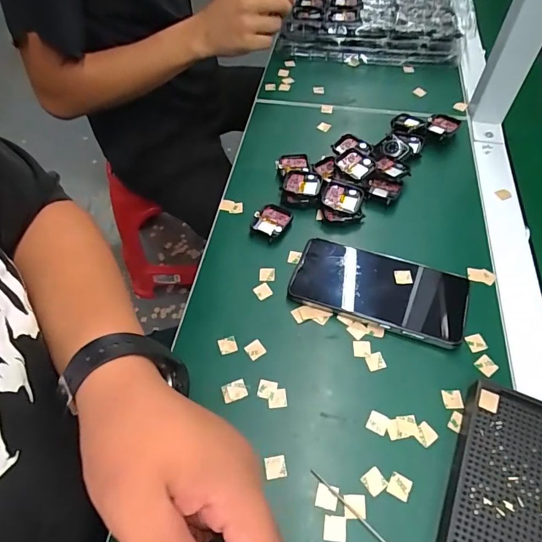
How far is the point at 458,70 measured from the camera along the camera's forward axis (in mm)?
634

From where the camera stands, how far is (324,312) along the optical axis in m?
0.393

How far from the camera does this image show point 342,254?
0.421 metres

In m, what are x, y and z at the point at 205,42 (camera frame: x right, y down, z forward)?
(-0.095, -0.333, 0.598)

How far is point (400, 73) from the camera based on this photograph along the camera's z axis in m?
0.650

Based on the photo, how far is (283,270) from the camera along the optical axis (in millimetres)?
429

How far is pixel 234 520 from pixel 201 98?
82.2cm

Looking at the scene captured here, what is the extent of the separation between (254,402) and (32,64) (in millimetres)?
575

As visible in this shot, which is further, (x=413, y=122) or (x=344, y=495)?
(x=413, y=122)

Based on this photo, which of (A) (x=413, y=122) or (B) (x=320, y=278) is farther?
(A) (x=413, y=122)

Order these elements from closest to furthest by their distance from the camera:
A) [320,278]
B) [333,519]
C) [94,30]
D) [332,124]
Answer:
[333,519], [320,278], [332,124], [94,30]

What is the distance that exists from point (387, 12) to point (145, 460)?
2.297ft

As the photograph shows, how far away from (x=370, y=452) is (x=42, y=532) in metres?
0.228

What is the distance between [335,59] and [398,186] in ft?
0.973

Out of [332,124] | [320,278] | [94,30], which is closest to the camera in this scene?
[320,278]

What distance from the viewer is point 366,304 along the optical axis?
1.265ft

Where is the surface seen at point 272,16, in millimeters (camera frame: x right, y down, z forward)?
(3, -350, 563)

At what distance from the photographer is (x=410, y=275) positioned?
0.399 metres

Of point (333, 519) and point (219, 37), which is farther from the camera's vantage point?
point (219, 37)

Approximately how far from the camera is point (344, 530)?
294 mm

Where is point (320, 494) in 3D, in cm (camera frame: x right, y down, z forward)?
(3.7, 16.6, 30.8)

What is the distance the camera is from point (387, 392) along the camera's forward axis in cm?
35.0

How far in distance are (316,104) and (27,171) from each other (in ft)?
1.305
